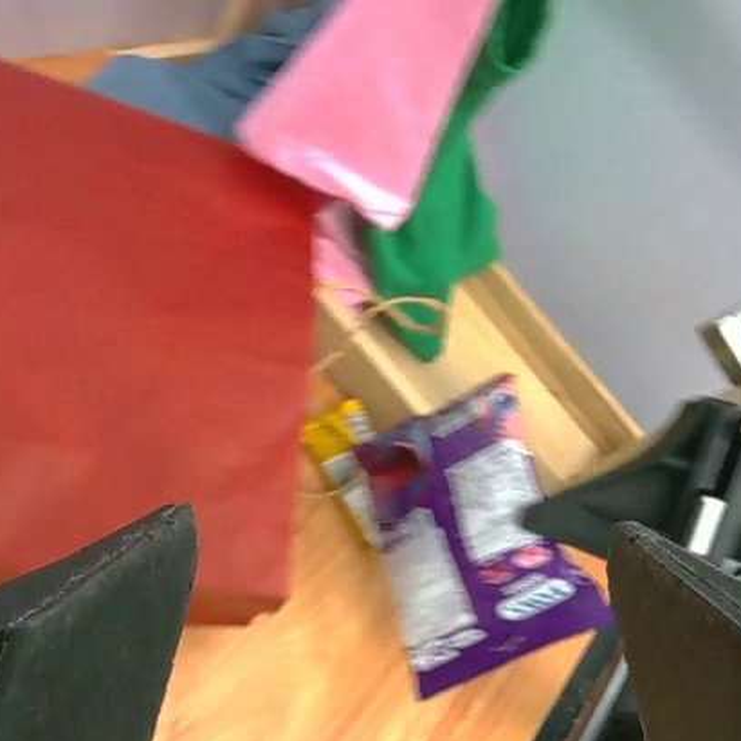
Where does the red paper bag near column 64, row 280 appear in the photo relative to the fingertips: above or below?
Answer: above
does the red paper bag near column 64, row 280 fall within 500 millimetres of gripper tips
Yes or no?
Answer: yes
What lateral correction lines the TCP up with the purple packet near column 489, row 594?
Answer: 48 millimetres to the right
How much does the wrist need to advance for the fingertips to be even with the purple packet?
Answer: 109 millimetres
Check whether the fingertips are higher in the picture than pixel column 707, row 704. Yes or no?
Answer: yes
